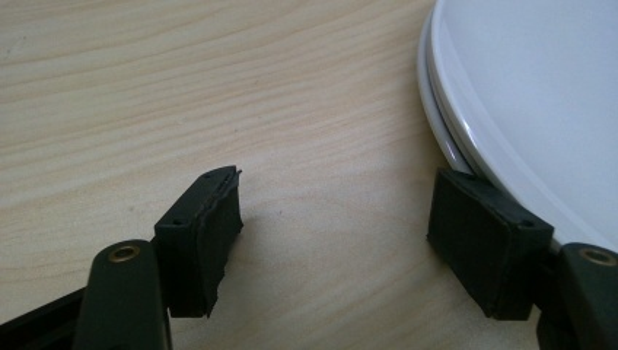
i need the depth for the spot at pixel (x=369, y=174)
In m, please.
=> 0.121 m.
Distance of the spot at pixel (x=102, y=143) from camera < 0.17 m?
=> Yes.
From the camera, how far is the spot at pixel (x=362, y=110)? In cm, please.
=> 13.7 cm.
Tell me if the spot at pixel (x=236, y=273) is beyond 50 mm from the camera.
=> Yes.
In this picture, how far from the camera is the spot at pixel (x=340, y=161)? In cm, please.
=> 12.4 cm.
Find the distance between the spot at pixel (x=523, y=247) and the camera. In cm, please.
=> 6.4 cm.
